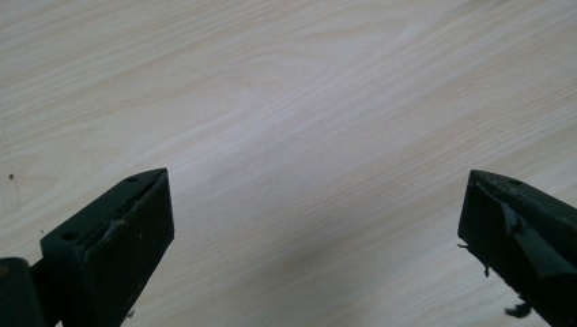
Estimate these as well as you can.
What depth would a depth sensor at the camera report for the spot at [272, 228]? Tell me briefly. Maybe 6.3 in.
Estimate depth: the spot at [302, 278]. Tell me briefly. 5.9 in or so.
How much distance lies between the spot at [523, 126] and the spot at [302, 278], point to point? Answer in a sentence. I get 5.9 in.
